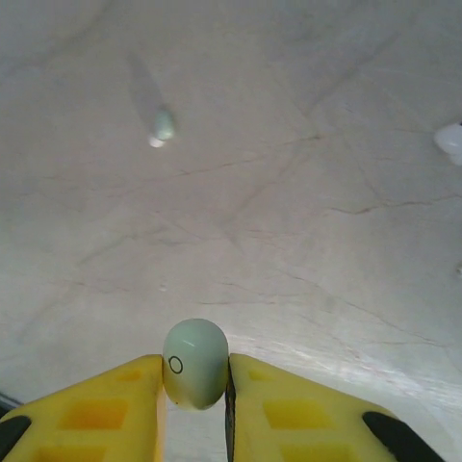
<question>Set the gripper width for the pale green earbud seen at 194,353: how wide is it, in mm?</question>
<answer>14 mm.</answer>
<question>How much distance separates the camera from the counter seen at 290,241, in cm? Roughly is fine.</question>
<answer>25 cm.</answer>
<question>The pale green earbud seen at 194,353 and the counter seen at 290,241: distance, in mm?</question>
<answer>182 mm.</answer>
